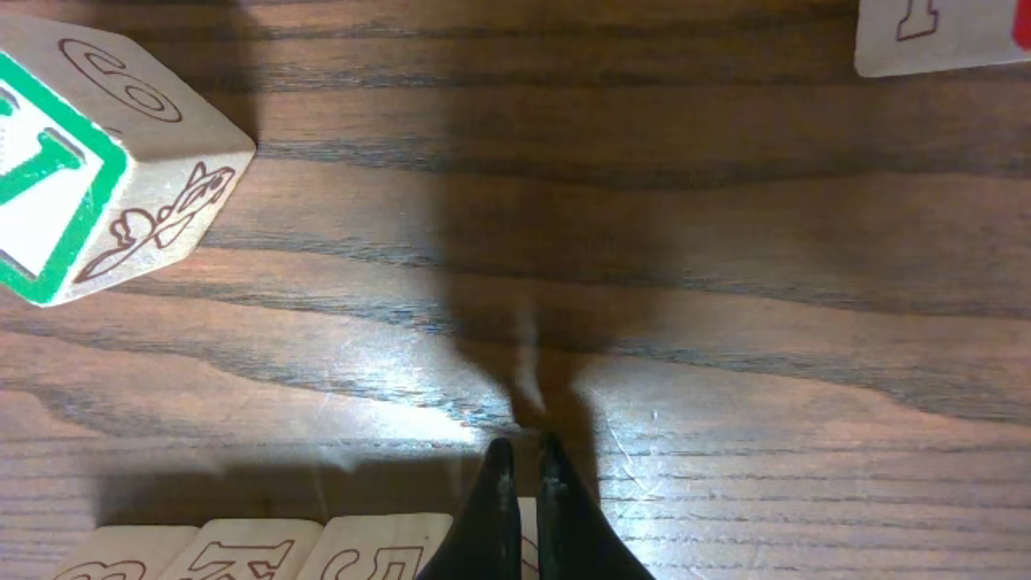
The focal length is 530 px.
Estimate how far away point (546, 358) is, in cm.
10.3
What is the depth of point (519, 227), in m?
0.095
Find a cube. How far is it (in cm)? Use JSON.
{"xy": [126, 158], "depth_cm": 6.7}
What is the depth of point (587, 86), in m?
0.087
